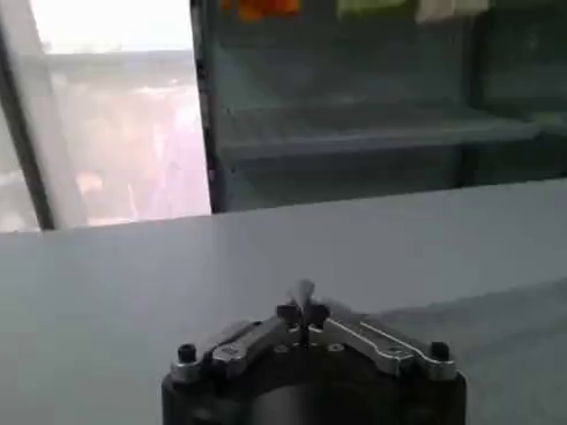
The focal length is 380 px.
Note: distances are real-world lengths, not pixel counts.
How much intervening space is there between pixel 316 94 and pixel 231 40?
1.072 feet

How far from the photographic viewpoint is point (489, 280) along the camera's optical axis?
30.1cm

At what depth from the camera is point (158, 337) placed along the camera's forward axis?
25.1 cm

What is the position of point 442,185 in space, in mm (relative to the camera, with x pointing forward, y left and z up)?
(1492, -620, 105)

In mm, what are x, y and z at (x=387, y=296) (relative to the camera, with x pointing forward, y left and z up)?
(286, -78, -63)

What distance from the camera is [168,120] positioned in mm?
1450

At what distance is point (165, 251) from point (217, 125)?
0.844 metres

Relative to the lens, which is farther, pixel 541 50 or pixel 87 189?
pixel 87 189

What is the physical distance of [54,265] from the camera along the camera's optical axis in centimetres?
33.5

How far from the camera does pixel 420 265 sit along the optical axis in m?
0.324

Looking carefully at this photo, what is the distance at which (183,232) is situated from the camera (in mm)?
386

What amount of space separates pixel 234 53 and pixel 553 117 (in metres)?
0.939

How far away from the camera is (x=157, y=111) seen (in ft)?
4.700

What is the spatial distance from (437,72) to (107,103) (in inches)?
47.16

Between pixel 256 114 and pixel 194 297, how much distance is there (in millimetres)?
1035

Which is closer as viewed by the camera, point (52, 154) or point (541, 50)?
point (541, 50)

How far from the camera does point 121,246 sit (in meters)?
0.364

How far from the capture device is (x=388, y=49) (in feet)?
4.227

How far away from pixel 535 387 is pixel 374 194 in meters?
1.273

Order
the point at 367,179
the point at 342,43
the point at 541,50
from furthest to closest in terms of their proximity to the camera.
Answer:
the point at 367,179 > the point at 342,43 > the point at 541,50

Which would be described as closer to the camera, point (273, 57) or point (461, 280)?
point (461, 280)

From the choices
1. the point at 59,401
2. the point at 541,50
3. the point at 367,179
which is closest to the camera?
the point at 59,401

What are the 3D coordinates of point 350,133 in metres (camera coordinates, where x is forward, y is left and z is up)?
(1.016, -0.177, 0.209)
